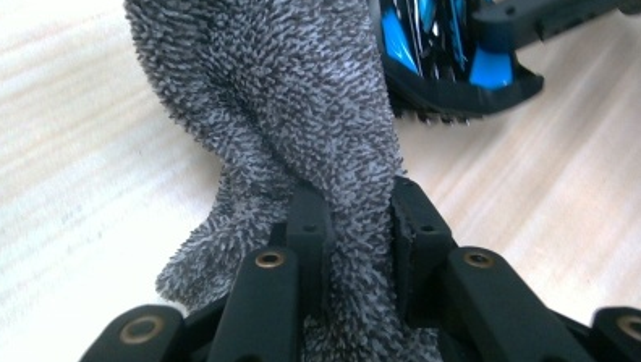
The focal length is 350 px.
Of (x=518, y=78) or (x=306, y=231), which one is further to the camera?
(x=518, y=78)

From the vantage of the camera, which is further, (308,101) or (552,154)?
(552,154)

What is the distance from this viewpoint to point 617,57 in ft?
0.638

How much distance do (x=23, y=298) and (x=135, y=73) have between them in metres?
0.082

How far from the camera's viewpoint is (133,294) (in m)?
0.108

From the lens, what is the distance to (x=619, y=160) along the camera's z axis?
6.67 inches

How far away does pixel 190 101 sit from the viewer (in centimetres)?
8.6

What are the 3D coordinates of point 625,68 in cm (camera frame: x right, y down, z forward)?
(16.8, -6.2, 19.2)

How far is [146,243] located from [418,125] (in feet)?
0.374

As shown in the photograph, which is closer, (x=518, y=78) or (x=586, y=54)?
(x=518, y=78)

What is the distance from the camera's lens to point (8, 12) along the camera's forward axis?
12.8 cm

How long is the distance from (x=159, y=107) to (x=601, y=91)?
0.702ft

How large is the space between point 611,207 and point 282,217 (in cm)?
15.8

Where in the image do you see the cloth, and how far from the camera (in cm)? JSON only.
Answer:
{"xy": [301, 92], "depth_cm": 7.8}

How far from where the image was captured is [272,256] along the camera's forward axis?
0.069 metres

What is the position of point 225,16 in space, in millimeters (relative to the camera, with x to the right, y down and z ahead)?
(-22, -38, 81)

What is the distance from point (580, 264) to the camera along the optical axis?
0.146 m

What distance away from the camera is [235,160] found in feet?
0.299

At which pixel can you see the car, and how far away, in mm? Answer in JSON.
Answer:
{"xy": [454, 62], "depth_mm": 131}
